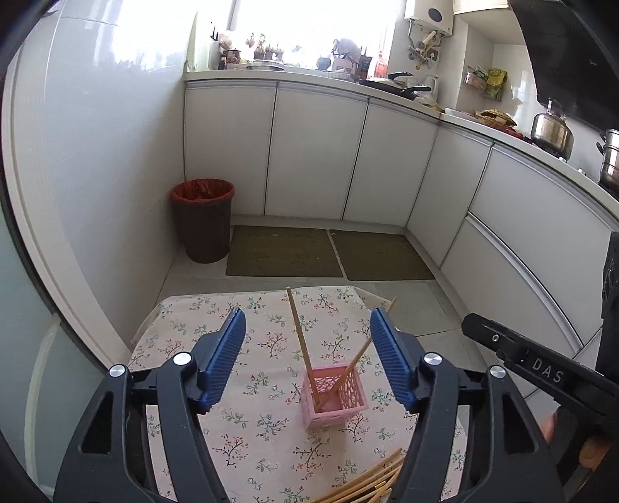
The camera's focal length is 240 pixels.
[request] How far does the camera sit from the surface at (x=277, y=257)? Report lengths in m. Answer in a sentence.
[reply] In camera coordinates, the surface at (x=277, y=257) has a depth of 1.055 metres.
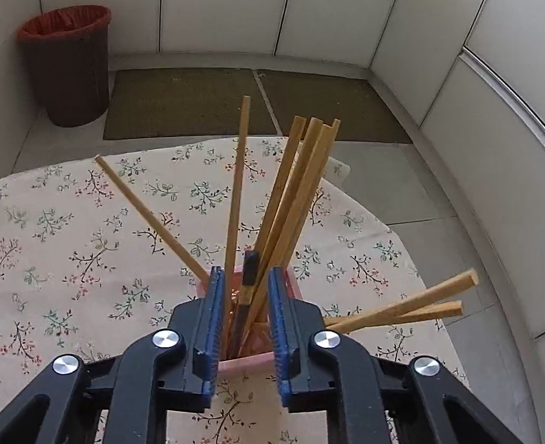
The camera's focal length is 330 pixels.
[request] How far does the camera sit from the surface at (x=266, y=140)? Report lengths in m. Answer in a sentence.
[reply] In camera coordinates, the surface at (x=266, y=140) has a depth of 0.466 metres.
